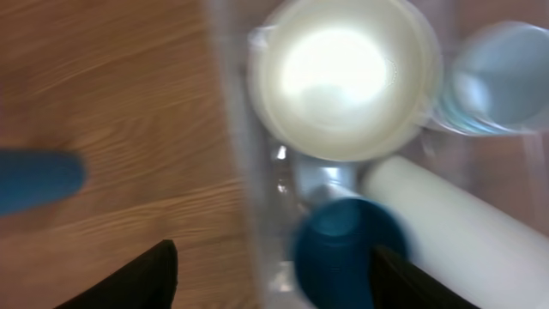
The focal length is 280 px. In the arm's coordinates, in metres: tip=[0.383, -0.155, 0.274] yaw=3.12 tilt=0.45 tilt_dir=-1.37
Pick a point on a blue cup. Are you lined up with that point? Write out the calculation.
Blue cup: at (43, 174)
Spot straight below the gripper: (296, 177)
Offset right in the image ≈ -0.306 m
Offset up in the image ≈ 0.002 m
Image right, in the arm's axes = (cos(yaw), sin(yaw)) = (cos(3.12), sin(3.12)) = (-1.000, 0.022)
Image up, in the arm's axes = (-sin(yaw), cos(yaw)) = (-0.022, -1.000)
Move = offset right * image right + offset up * image up = -0.306 * (-1.000, 0.022) + 0.002 * (-0.022, -1.000) = (0.306, -0.009) m
Goal = tip + move = (0.383, -0.155) + (0.306, -0.009) = (0.689, -0.164) m
Distance to move = sqrt(0.306^2 + (-0.009)^2) = 0.306 m
Lined up (within 0.02 m)? 0.306 >= 0.02, so no
